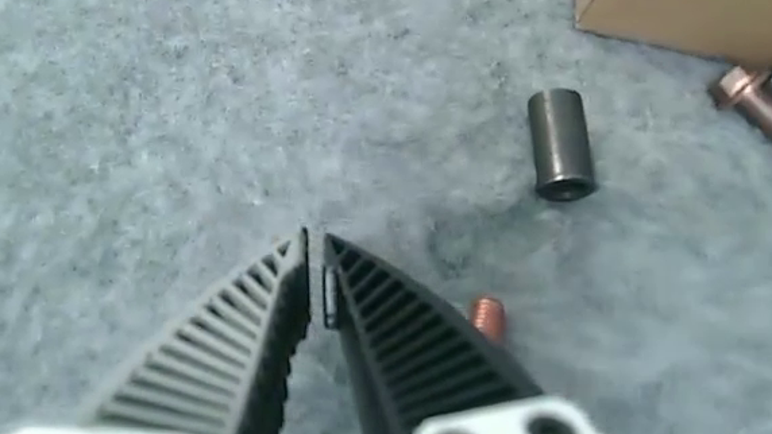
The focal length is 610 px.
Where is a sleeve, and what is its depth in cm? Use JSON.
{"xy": [562, 146], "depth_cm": 17.4}
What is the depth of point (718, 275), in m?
0.172
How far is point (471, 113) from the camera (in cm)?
18.4
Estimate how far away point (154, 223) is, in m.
0.162
